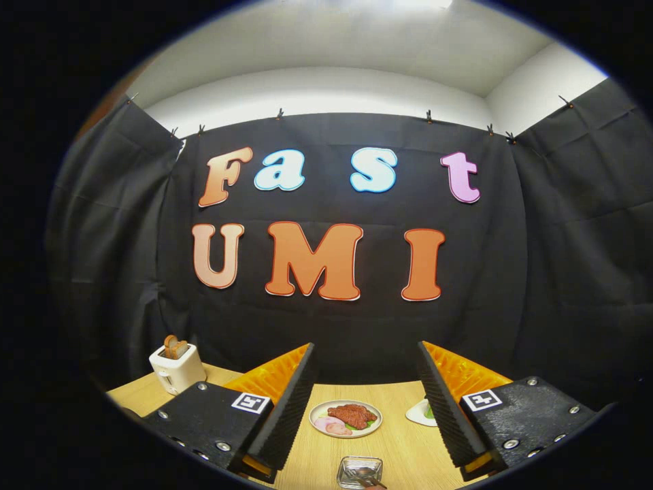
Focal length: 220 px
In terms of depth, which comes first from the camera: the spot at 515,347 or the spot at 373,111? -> spot at 515,347
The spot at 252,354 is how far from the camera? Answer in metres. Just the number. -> 0.884
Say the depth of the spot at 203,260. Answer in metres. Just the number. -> 0.969
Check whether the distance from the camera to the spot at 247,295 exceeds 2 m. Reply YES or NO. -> NO.
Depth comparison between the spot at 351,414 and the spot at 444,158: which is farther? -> spot at 444,158
